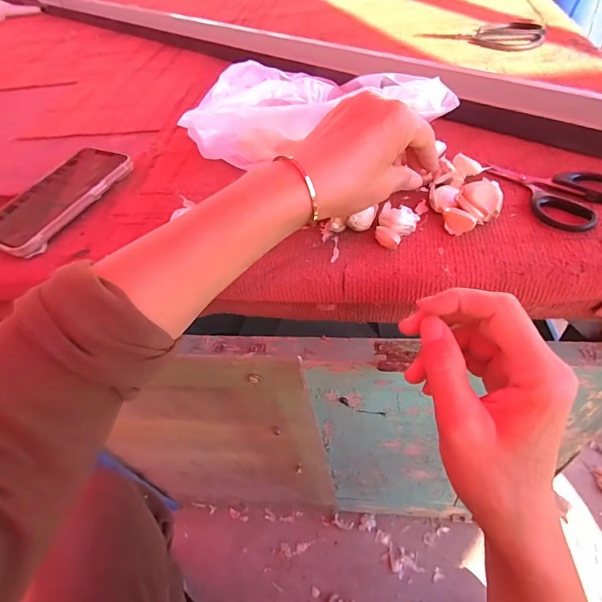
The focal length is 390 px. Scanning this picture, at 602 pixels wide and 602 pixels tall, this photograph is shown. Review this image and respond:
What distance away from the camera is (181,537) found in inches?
34.36

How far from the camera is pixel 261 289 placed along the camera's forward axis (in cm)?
31.2

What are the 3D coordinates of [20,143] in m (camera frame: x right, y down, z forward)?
(-0.373, -0.212, 0.534)

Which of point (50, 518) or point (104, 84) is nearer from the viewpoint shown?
point (50, 518)

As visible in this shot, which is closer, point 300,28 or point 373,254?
point 373,254

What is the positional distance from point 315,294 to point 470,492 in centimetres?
16.9

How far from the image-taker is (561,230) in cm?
29.1

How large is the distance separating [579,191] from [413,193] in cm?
13.1

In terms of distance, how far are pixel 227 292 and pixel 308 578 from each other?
73.3cm

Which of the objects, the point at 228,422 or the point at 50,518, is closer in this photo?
the point at 50,518

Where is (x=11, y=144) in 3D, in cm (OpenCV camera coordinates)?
(-38.4, -20.9, 53.2)

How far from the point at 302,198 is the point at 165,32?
0.68 meters

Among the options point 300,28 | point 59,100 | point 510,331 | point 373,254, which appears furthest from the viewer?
point 300,28

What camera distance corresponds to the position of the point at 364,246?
1.027ft

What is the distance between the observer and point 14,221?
14.82 inches

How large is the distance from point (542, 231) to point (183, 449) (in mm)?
566

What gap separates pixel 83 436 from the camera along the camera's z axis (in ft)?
0.77

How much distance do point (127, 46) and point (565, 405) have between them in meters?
0.89

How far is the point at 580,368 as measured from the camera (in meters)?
0.34

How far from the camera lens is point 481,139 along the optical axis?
384 mm

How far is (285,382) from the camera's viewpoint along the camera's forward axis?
0.41 m

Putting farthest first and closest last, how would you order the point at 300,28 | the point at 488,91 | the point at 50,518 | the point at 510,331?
the point at 300,28 > the point at 488,91 > the point at 50,518 > the point at 510,331

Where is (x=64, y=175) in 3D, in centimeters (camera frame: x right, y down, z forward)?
(-24.2, -12.9, 40.9)
